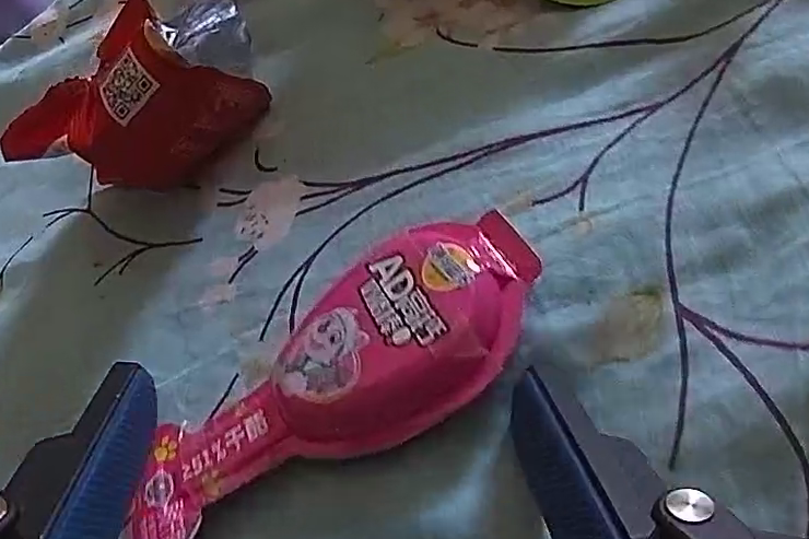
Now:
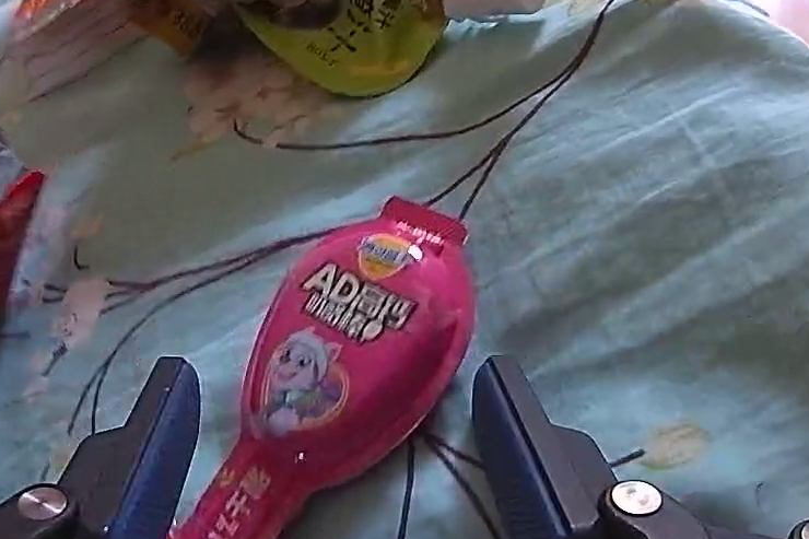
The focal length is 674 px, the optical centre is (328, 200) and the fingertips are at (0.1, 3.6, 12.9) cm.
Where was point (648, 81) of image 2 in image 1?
out of view
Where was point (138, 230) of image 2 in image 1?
[335, 132]
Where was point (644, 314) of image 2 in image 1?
out of view
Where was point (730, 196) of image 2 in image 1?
out of view
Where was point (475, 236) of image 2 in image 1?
[714, 132]
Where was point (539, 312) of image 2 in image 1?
[794, 189]
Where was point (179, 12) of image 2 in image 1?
out of view
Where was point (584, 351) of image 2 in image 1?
out of view
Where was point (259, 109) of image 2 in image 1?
[464, 17]
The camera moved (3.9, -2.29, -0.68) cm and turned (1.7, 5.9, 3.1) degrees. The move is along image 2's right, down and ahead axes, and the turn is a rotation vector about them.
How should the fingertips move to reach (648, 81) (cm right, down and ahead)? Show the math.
Match in image 1: out of view, so can't triangulate
Depth ≈ 13.5 cm
Right of the camera ≈ 7.1 cm
Down from the camera ≈ -2.6 cm
Offset = (right, down, depth) - fingertips = (7.1, -2.6, 13.5) - (0.1, 3.6, 12.9) = (7.0, -6.2, 0.6) cm
Would the fingertips close on that exact spot? no
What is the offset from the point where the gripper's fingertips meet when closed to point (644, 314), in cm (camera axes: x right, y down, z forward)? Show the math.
Match in image 1: out of view, so can't triangulate
Depth ≈ 11.1 cm
Right of the camera ≈ 5.7 cm
Down from the camera ≈ 2.1 cm
Offset = (right, down, depth) - fingertips = (5.7, 2.1, 11.1) - (0.1, 3.6, 12.9) = (5.6, -1.5, -1.8) cm
Would the fingertips close on that exact spot? no
